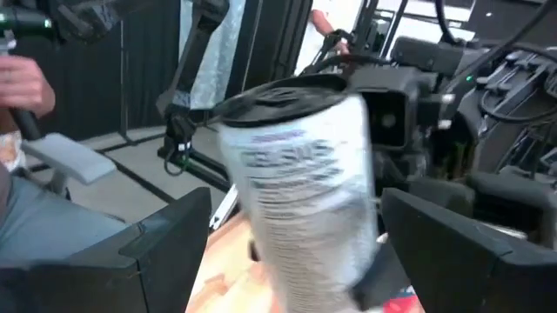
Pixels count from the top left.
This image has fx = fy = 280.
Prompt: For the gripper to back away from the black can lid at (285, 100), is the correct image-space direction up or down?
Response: down

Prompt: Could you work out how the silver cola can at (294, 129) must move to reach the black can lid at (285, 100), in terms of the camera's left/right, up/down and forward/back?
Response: 0.3 centimeters to the left, then 1.2 centimeters up, then 1.5 centimeters forward

